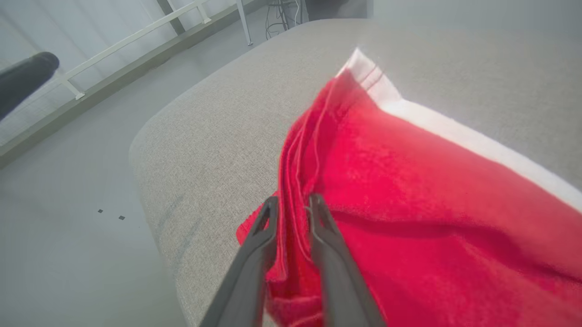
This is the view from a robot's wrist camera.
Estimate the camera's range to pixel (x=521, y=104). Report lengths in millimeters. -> About 196 millimeters.
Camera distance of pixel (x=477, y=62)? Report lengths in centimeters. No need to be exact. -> The depth is 25 centimeters.
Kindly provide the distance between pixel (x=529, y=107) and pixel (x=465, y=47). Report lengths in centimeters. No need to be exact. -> Looks like 12 centimeters.
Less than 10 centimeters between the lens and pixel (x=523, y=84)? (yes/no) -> No.
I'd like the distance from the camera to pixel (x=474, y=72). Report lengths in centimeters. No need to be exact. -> About 24 centimeters.
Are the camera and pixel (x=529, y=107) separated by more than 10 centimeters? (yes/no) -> Yes.
